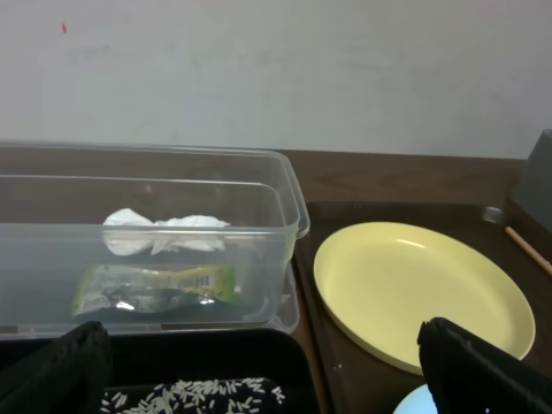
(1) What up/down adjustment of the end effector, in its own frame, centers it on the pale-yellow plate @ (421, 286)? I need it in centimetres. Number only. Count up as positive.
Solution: -14.9
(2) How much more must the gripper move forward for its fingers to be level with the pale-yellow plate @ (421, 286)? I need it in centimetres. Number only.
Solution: 21.2
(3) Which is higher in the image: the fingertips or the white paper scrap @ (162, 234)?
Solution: the white paper scrap @ (162, 234)
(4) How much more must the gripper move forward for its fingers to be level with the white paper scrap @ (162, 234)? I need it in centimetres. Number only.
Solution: 14.3
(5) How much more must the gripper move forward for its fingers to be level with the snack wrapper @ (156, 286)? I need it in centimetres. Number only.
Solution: 15.6
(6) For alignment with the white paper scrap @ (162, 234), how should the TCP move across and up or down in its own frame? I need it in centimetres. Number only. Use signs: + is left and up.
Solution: 6.6, -5.2
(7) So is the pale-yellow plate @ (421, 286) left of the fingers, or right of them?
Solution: right
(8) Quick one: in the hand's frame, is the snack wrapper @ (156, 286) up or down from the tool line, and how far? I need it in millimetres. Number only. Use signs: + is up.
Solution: -106
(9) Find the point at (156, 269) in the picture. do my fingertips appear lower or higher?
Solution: lower
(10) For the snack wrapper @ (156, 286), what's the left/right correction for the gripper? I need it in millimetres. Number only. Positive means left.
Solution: 80
